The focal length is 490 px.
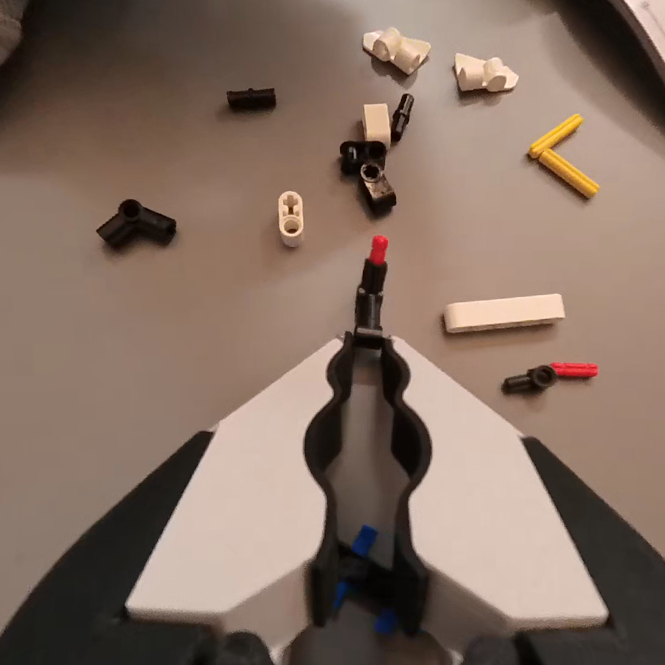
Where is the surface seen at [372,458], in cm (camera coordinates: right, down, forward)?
(1.3, 4.0, 14.7)

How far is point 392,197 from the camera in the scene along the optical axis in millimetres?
164

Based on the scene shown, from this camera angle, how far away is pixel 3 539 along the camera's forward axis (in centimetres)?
14.0

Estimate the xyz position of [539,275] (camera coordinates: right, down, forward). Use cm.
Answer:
(7.2, -1.8, 16.5)

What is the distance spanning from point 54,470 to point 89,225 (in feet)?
0.252

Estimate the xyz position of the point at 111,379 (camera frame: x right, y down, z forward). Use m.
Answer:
(-0.066, 0.016, 0.154)

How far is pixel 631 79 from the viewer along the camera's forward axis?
18.7 centimetres

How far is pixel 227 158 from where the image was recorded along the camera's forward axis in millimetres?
175

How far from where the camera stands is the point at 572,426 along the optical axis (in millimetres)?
150

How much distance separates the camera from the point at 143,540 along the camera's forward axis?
7.3 cm

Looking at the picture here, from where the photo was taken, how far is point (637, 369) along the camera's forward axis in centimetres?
15.6

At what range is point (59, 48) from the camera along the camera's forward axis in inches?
7.30

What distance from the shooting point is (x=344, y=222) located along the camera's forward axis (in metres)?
0.170
